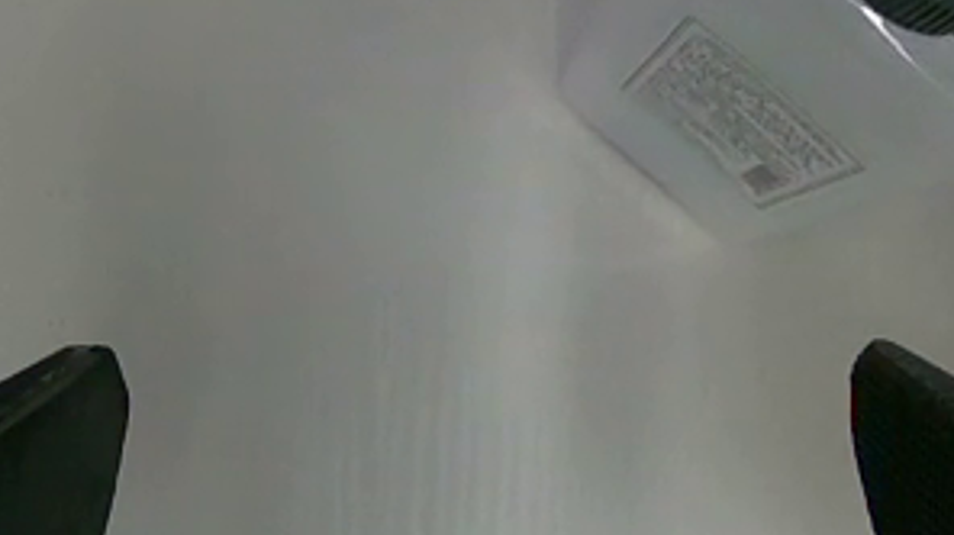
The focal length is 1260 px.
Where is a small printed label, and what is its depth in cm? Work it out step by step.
Pixel: (691, 82)
Endpoints: (659, 51), (812, 189)
Size in the image = sqrt((812 - 659)^2 + (189 - 51)^2) = 206 px
Real size ≈ 4.5 cm
Distance = focal length * real size / size in the image = 1260 * 4.5 / 206 = 27.5 cm
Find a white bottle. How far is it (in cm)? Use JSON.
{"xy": [878, 11], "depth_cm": 20.5}
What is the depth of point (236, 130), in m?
0.36
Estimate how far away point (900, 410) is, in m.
0.13
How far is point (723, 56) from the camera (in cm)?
25.2
